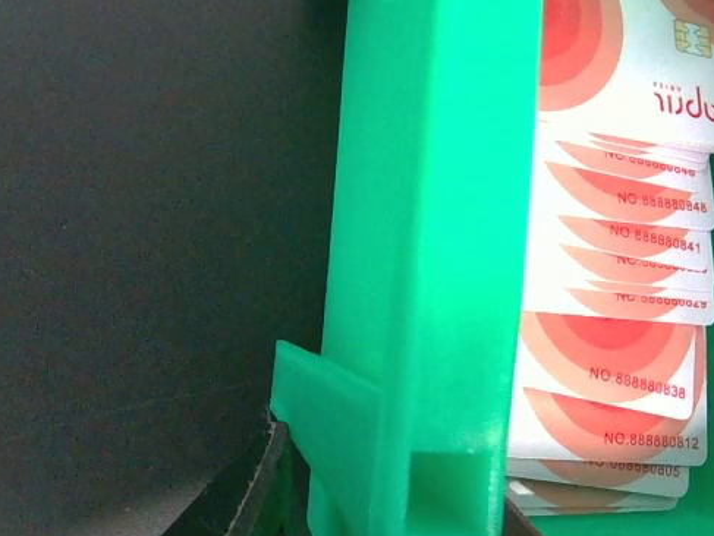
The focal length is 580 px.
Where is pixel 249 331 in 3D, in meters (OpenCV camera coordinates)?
(-0.022, 0.013, 0.119)

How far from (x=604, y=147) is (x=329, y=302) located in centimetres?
7.1

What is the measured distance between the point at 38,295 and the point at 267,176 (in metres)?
0.051

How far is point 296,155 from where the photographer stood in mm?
124

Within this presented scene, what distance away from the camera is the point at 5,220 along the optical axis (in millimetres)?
108

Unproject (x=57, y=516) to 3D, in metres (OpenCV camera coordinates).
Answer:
(-0.057, 0.047, 0.108)

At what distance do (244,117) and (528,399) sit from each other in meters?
0.085

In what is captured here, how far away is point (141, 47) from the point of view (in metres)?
0.117

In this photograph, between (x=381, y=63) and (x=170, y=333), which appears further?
(x=170, y=333)

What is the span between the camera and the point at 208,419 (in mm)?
116

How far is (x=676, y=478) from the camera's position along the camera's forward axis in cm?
12.9

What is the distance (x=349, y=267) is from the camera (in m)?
0.103

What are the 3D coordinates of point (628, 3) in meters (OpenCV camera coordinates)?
(0.062, -0.060, 0.130)

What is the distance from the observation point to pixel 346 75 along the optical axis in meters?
0.122

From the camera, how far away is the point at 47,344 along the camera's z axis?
0.109 m

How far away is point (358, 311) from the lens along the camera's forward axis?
94 millimetres

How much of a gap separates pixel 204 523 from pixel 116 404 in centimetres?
5.9

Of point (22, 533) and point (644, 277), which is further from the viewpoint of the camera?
point (644, 277)

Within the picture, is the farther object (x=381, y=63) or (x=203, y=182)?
(x=203, y=182)

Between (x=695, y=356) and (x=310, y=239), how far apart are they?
3.62 inches
